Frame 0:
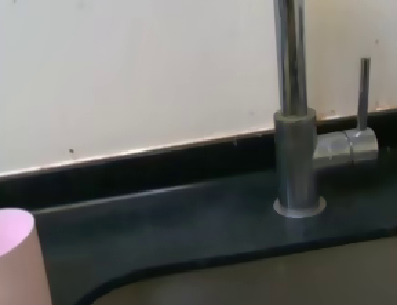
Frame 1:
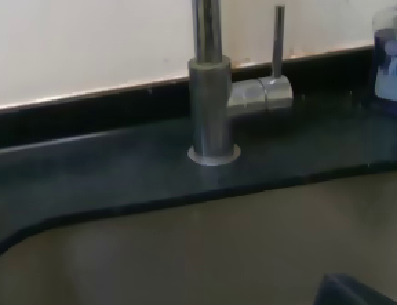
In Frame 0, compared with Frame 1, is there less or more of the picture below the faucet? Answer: Less.
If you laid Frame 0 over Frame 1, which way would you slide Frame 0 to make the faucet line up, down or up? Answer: Up.
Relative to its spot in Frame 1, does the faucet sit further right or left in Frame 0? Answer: Right.
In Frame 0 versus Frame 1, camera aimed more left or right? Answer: Left.
